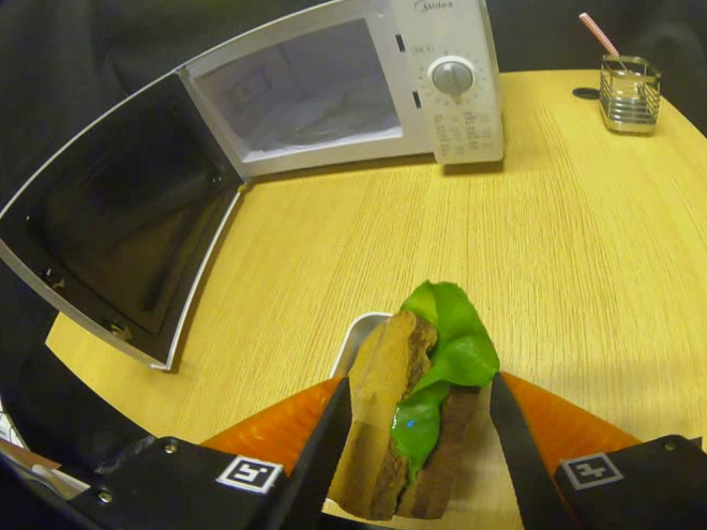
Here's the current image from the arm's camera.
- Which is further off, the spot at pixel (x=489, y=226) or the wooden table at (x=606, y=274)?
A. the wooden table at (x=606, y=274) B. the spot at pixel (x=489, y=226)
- B
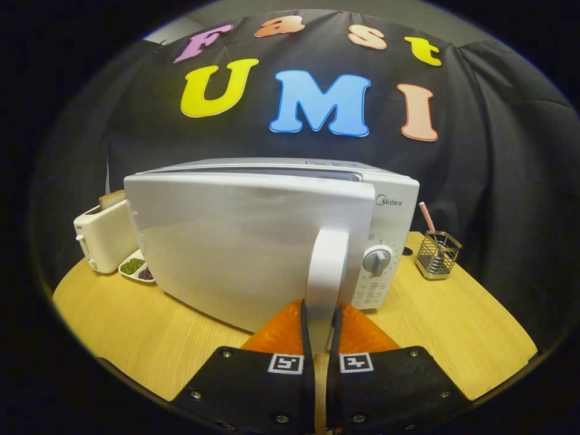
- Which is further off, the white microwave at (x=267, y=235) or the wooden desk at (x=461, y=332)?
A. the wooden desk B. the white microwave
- A
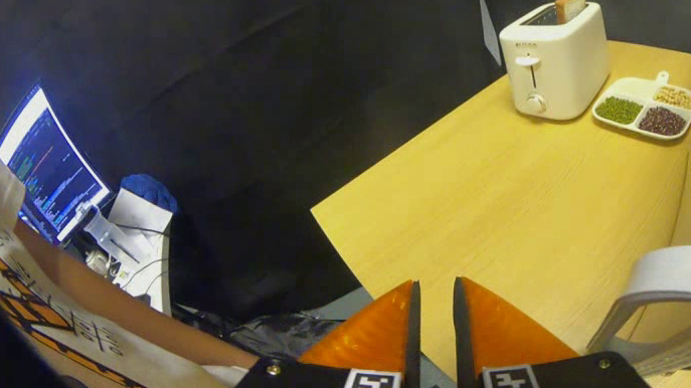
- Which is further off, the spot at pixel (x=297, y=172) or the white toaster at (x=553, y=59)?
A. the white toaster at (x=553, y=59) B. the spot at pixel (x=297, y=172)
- B
